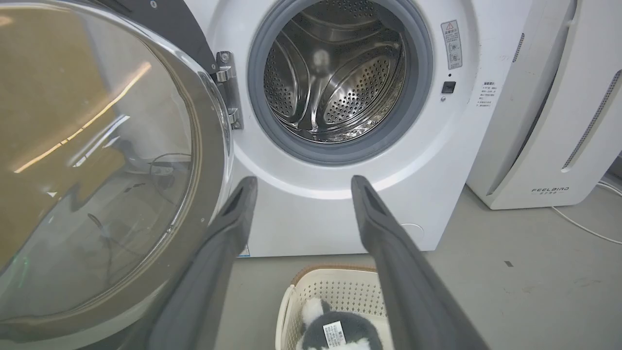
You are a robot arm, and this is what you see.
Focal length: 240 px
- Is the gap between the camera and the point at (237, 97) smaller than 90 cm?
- Yep.
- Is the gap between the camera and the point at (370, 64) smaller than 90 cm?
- Yep.
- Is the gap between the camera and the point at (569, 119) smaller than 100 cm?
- Yep.
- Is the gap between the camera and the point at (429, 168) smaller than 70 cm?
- Yep.
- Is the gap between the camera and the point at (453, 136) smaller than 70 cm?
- Yep.
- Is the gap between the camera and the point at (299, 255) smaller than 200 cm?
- Yep.
